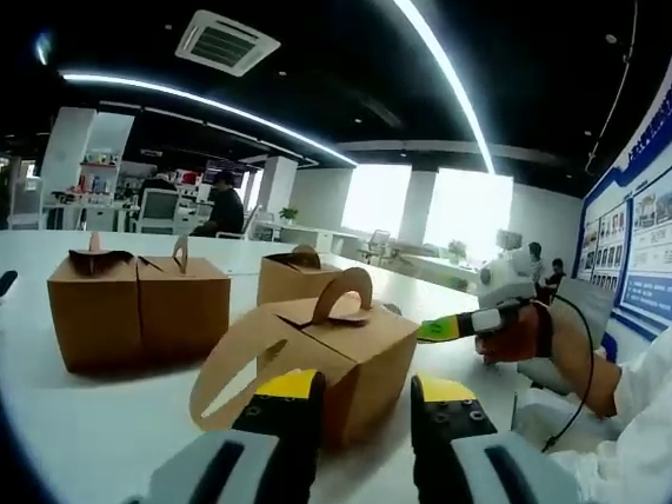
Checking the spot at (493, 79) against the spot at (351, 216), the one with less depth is the spot at (493, 79).
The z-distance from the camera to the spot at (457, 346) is 342 mm.
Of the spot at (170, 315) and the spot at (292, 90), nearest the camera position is the spot at (170, 315).
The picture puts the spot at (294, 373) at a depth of 102 mm.
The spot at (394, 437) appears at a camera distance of 150 mm.
